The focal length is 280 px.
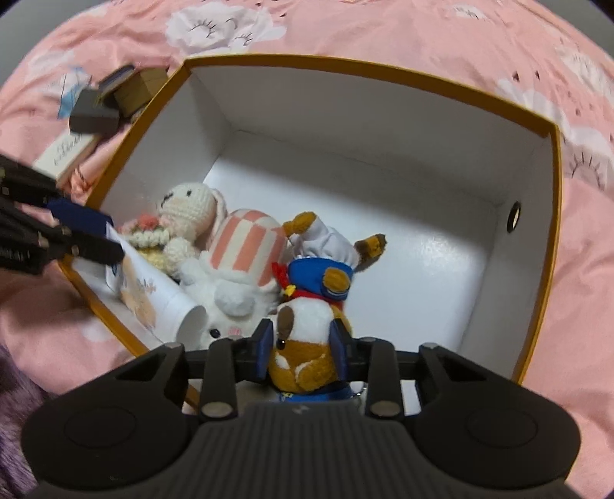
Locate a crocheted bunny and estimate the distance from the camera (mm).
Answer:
(188, 204), 213 mm

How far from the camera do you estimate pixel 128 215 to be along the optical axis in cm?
22.0

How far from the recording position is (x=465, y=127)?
0.493ft

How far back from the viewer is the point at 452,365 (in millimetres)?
76

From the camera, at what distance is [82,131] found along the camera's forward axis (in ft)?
0.90

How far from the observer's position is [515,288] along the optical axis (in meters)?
0.13

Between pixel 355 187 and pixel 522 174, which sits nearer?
pixel 522 174

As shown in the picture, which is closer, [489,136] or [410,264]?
[489,136]

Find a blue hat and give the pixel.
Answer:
(313, 395)

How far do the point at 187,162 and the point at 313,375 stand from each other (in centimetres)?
23.5

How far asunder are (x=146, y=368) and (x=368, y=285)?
0.550ft

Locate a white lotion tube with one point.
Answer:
(154, 292)

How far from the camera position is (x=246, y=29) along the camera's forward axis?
329 mm

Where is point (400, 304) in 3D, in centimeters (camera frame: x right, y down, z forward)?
(7.2, 3.1, 20.0)

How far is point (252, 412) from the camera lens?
55 millimetres

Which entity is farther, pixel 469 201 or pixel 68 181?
pixel 68 181

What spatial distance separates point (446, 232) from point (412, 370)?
0.492 feet

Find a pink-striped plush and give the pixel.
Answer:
(246, 250)

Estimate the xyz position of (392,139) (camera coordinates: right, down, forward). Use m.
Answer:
(0.070, -0.092, 0.200)

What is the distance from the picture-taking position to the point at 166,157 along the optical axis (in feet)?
0.78

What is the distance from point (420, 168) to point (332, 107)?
3.33 inches
